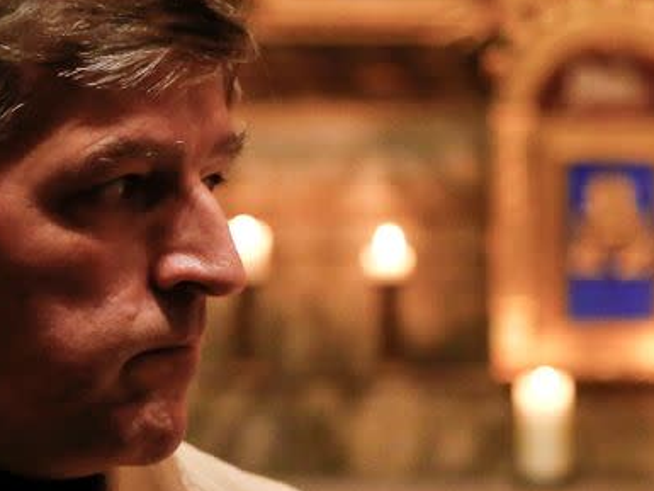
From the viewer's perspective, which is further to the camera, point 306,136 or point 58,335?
point 306,136

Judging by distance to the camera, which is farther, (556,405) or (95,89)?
(556,405)

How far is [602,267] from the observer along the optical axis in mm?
4425

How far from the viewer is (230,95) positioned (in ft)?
3.98

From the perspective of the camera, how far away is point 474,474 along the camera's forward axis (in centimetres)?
439

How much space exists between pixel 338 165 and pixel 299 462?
2.68 feet

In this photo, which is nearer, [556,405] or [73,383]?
[73,383]

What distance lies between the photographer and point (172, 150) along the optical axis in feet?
3.61

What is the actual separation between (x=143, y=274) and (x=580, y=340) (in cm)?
340

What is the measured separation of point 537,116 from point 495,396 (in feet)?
2.45

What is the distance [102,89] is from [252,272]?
10.4ft

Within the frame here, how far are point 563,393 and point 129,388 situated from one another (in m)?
2.94

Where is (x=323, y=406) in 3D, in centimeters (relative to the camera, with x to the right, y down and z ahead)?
(-1, 42, 442)

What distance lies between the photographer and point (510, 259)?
4.41 meters

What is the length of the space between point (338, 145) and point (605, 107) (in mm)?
734

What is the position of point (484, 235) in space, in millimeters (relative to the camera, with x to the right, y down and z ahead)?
(430, -28, 4557)

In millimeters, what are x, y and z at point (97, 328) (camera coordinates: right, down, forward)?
(-150, 54, 1098)

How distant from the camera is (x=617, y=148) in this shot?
4405 mm

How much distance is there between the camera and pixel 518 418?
4173mm

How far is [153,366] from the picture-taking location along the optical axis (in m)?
1.12

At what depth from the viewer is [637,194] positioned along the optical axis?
4404mm
